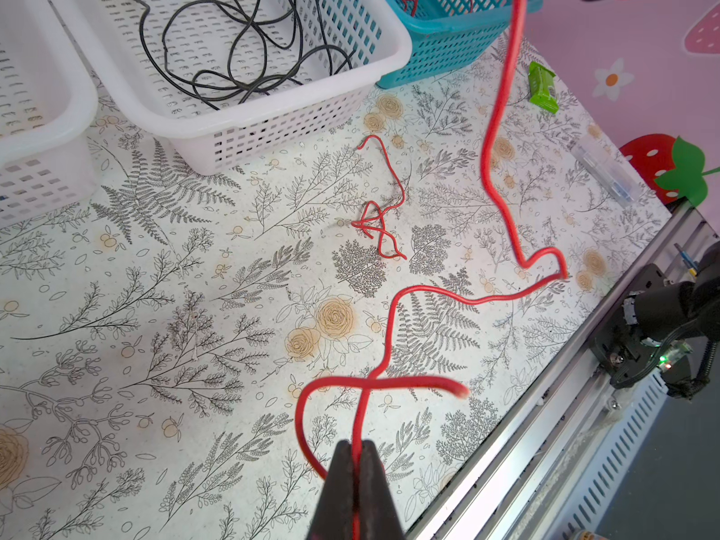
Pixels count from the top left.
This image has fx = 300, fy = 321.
Find the depth of the table at [172, 327].
A) 0.389 m
B) 0.589 m
C) 0.257 m
D) 0.892 m

C

What's nearer the camera in this picture, point [381, 200] or the green packet at [543, 89]?
A) point [381, 200]
B) the green packet at [543, 89]

A

how far away is point [48, 49] from the camera in this shot
A) 0.829 m
B) 0.406 m
C) 0.199 m

C

Along the viewing direction, how far away is point [526, 393]?
A) 0.112 m
B) 0.574 m
C) 0.332 m
D) 0.193 m

C

How far from the camera would you say point [440, 504] is?
A) 0.157 m
B) 0.458 m
C) 0.268 m

C

Report the point-to-point distance between the table at [172, 327] and the green packet at [543, 89].
A) 0.606 m
B) 1.150 m

A

Which object lies further away from the lens, point [600, 333] or point [252, 254]?
A) point [252, 254]
B) point [600, 333]

B

i need the depth for point [192, 392]
A) 0.245 m
B) 0.456 m

A

